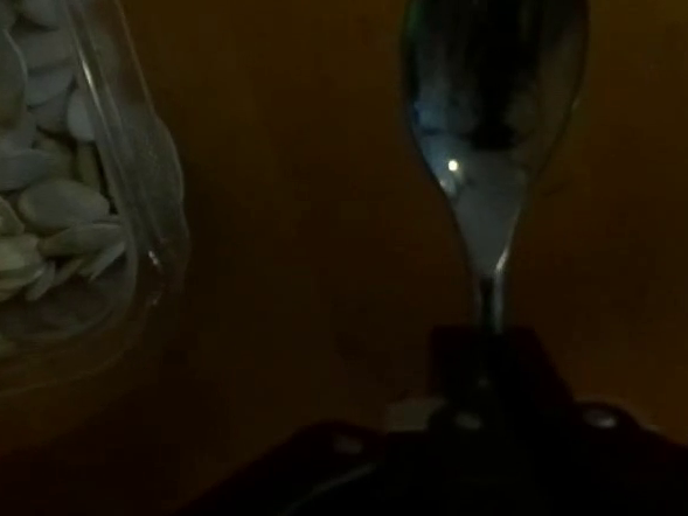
### How distant is the spot at 575,294 from the spot at 372,341 (mm)?
Close to 58 mm.

### Hey, which is nearer the camera, the spot at 243,33 or the metal spoon at 497,39?
It's the metal spoon at 497,39.

### Out of the spot at 150,409 and the spot at 46,97, which is closer in?
That's the spot at 46,97.

### Is the spot at 372,341 nearer to the point the photo was taken from than the spot at 47,89? Write 1 for yes and 0 for no.
0

### depth of the spot at 575,294
In mm, please.
Around 236 mm.

### From the camera, how far is the spot at 62,25 (mm)?
209 mm.

